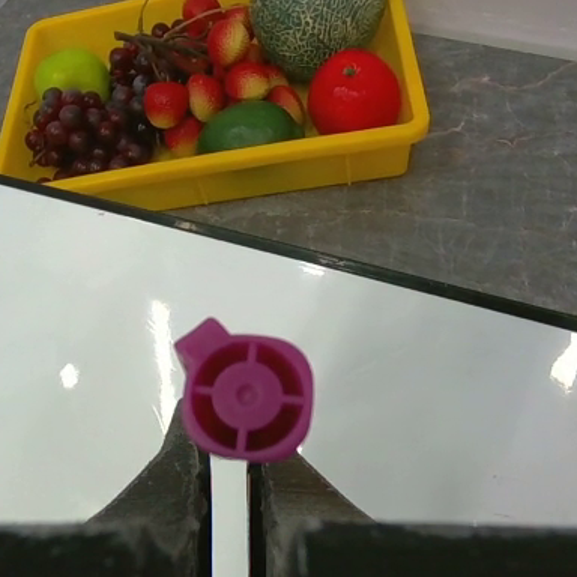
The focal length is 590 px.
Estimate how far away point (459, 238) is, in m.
0.456
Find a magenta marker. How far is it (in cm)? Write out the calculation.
Location: (248, 394)
Endpoints: (186, 381), (312, 404)
Size in pixels = sqrt((312 - 186)^2 + (404 - 381)^2) = 128 px
True size: about 1.7 cm
Distance from the camera = focal length * true size / size in pixels = 590 * 1.7 / 128 = 7.8 cm
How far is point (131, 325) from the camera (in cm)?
28.4
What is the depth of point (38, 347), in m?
0.309
